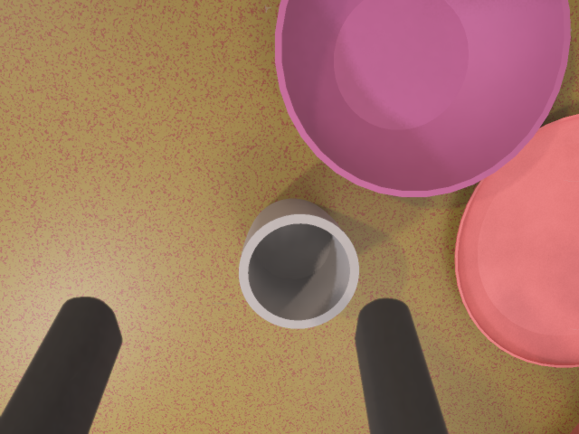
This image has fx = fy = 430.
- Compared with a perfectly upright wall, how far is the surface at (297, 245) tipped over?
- About 90°
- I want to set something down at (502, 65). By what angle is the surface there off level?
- About 42°
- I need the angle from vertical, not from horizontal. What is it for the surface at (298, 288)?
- About 3°
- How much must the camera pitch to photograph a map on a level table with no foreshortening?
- About 13°
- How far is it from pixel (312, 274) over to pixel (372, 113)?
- About 9.5cm
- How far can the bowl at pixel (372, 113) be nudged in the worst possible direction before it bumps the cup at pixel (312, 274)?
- About 2.0cm
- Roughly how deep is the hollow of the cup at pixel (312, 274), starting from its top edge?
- About 4.9cm
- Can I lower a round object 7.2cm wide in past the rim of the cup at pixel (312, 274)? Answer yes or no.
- No
